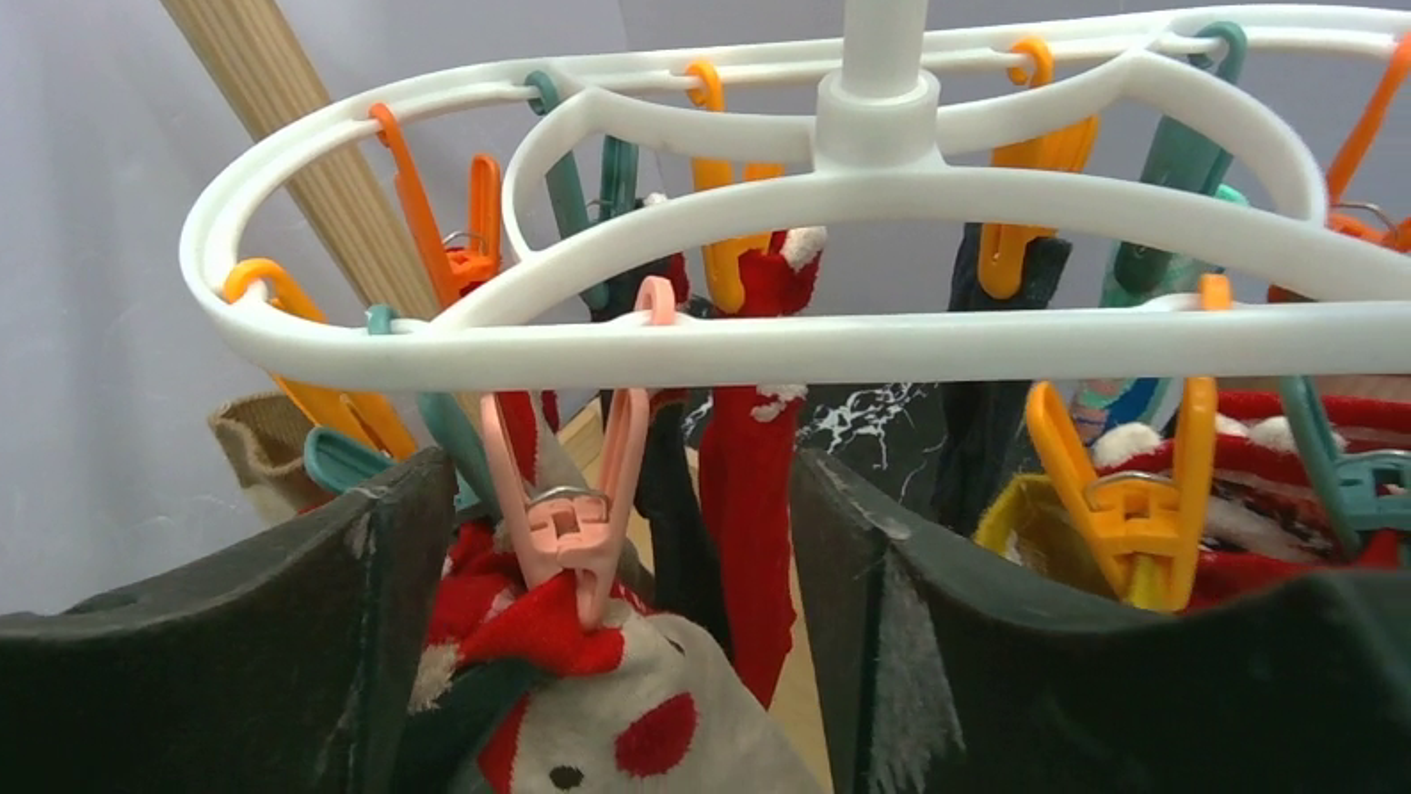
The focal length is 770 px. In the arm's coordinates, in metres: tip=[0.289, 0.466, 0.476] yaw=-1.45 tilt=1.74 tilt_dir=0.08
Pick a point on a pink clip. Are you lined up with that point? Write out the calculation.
Pink clip: at (570, 522)
Where the gripper would land, going straight down: (617, 465)
Gap right in the picture ≈ -0.017 m
Gap up in the picture ≈ 0.006 m (measured parallel to the ground, though from here the point appears below the landing spot)
Picture right, in the arm's axes = (cos(yaw), sin(yaw)) = (cos(-1.45), sin(-1.45)) = (0.121, -0.993)
Picture up, in the arm's axes = (-sin(yaw), cos(yaw)) = (0.993, 0.121)
Move = gap right × picture right + gap up × picture up = -0.017 × (0.121, -0.993) + 0.006 × (0.993, 0.121) = (0.004, 0.018) m
Target = tip + move = (0.289, 0.466) + (0.004, 0.018) = (0.293, 0.484) m
Distance to move = √(0.004² + 0.018²) = 0.018 m
Lined up (within 0.02 m)? 0.018 < 0.02, so yes
